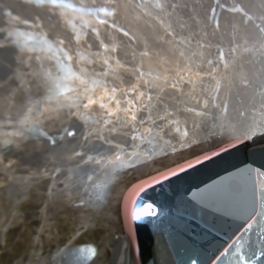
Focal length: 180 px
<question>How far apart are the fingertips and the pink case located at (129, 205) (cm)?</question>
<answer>2.2 centimeters</answer>
